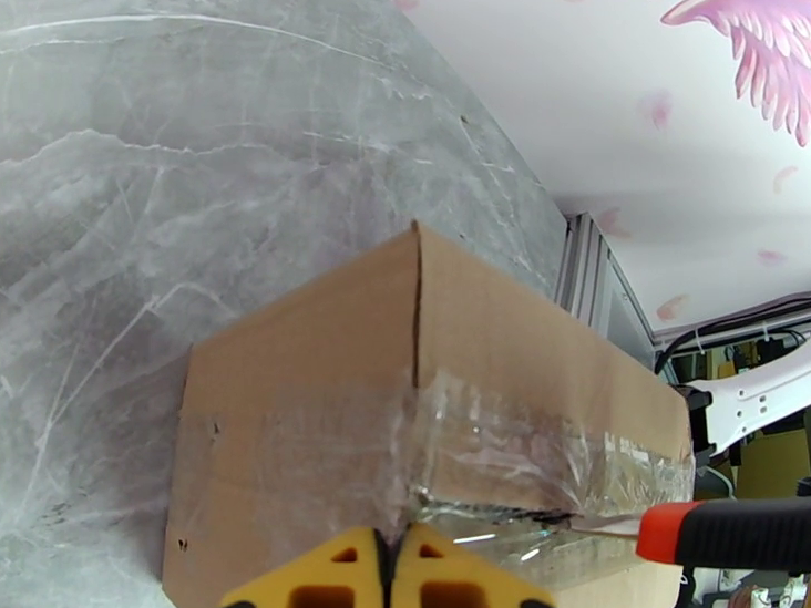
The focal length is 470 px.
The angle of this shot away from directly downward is 45 degrees.
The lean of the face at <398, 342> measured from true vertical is 6 degrees.
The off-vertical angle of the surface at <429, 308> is 83 degrees.
